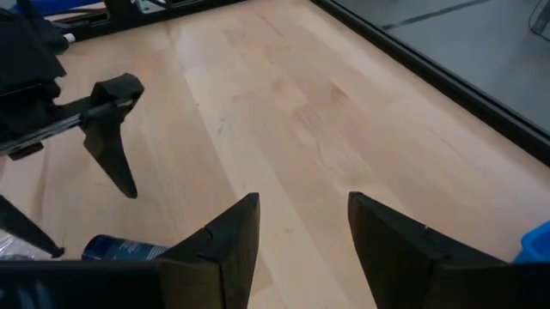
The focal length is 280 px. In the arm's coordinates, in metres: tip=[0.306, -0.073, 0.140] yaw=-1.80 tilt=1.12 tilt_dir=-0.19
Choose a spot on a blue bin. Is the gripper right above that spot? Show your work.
Blue bin: pixel (535, 240)
Going straight down, the gripper lands at: (304, 308)
Error right in the picture ≈ 0.152 m
Error up in the picture ≈ 0.022 m
Picture right, in the arm's axes = (cos(yaw), sin(yaw)) = (cos(-1.80), sin(-1.80)) = (-0.227, -0.974)
Picture up, in the arm's axes = (-sin(yaw), cos(yaw)) = (0.974, -0.227)
Move = error right · picture right + error up · picture up = 0.152 · (-0.227, -0.974) + 0.022 · (0.974, -0.227) = (-0.013, -0.153) m
New position = tip + move = (0.306, -0.073) + (-0.013, -0.153) = (0.293, -0.226) m
Distance to move = √((-0.013)² + (-0.153)²) = 0.154 m
Lined up (within 0.02 m)? 0.154 ≥ 0.02, so no
